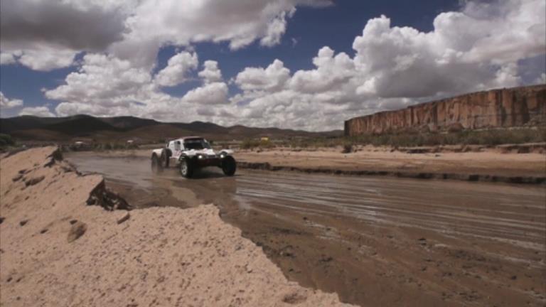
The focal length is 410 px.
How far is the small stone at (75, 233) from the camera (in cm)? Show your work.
Edge pixels: (82, 221), (70, 242)
True span: about 31.5 cm
Apparent span = sqrt((82 - 70)^2 + (242 - 221)^2) = 24 px
Depth = focal length * true span / apparent span = 410 * 31.5 / 24 = 538.1 cm
